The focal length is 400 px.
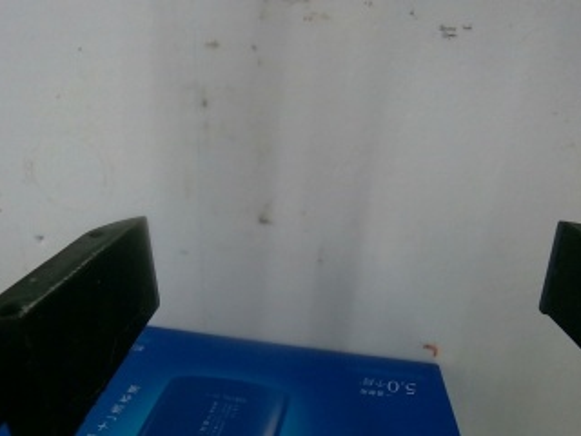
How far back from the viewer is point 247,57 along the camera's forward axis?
8.58 inches

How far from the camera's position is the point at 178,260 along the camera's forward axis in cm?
26.0

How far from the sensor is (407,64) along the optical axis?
0.677 feet

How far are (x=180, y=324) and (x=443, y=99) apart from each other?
21.9 centimetres

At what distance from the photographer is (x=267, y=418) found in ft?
0.66

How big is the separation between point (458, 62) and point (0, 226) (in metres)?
0.31

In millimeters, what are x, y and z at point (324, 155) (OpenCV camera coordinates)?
(20, -36, 226)

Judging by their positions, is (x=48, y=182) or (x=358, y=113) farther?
(x=48, y=182)

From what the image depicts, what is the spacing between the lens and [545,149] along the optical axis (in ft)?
0.68

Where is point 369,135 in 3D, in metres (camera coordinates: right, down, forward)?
(0.044, -0.046, 0.219)

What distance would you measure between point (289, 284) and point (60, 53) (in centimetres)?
19.2

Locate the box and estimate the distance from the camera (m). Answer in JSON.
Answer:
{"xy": [287, 395], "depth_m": 0.218}

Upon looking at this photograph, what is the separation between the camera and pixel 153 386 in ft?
0.73

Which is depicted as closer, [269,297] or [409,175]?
[409,175]

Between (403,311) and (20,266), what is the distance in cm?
26.3

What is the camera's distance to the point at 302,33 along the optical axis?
0.690 ft

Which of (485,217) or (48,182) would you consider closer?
(485,217)

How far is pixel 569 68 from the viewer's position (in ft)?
0.64
